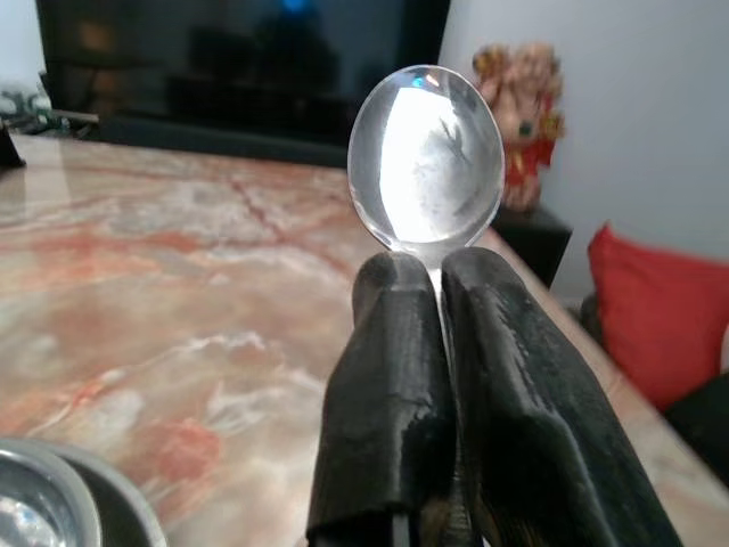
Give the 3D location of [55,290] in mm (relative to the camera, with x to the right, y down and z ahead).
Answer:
(-260, 20, 384)

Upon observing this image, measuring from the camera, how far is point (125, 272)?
0.42m

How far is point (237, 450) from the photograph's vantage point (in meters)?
0.27

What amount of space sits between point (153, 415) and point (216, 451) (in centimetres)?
5.1

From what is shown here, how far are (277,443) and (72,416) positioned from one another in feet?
0.41

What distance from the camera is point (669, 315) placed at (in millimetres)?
828

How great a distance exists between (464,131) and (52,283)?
1.332 ft

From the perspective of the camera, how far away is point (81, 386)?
11.56 inches

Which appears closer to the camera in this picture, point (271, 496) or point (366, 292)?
point (366, 292)

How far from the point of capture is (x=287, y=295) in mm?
431

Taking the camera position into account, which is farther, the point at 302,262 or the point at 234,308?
the point at 302,262

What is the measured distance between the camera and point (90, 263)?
43.0 centimetres

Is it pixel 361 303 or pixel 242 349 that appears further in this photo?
pixel 242 349

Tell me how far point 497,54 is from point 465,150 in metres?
1.38

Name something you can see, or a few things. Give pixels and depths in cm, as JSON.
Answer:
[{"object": "spoon", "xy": [427, 157], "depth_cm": 11.9}]

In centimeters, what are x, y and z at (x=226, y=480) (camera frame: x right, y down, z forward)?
(-7.5, 11.8, 25.0)

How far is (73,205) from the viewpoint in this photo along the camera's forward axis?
1.767 feet

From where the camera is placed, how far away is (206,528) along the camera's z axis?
22.5cm
